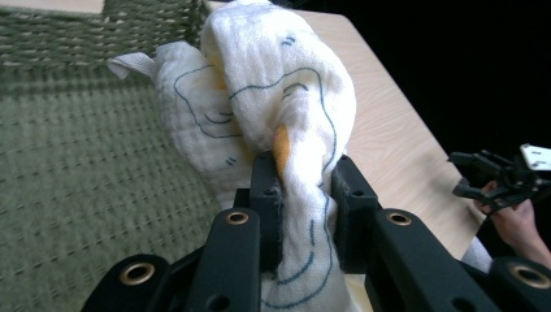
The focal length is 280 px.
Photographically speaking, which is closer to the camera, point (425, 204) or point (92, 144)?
point (92, 144)

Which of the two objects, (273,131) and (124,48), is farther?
(124,48)

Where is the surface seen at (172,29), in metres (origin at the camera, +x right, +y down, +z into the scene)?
(-0.117, -0.144, 0.318)

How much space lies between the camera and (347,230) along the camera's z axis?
80 millimetres

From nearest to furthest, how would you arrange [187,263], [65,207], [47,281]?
[187,263], [47,281], [65,207]

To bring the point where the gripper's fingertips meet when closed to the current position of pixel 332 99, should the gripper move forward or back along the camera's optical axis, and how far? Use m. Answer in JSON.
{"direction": "back", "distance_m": 0.018}

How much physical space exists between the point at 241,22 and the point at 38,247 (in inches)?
9.41

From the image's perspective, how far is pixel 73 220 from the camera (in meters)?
0.237

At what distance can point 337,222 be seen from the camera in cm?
8.5

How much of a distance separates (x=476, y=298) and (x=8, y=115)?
0.345 meters

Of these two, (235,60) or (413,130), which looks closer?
(235,60)

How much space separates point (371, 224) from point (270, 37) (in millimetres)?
70

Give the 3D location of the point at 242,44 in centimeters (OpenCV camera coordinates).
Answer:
(-1.2, -3.9, 9.8)

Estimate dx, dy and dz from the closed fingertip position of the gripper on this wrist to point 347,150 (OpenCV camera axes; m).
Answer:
(0.115, -0.018, 0.375)

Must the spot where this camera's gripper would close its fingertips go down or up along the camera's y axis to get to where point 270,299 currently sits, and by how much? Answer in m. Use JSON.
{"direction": "down", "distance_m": 0.032}

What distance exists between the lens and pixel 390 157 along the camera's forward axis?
0.547m

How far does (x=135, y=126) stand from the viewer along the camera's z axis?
30.6 cm

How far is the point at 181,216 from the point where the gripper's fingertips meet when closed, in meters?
0.206

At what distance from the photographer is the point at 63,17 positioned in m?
0.257

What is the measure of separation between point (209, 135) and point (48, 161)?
215mm

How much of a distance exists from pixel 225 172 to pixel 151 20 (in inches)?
10.06

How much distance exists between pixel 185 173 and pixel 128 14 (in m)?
0.171

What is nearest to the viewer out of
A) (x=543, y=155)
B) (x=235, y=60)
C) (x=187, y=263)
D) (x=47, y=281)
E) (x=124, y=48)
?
(x=187, y=263)

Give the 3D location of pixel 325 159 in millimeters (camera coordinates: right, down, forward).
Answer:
(16, 1, 92)

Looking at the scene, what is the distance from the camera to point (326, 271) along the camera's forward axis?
0.249ft

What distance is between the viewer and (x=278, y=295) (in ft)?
0.252

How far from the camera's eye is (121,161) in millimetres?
281
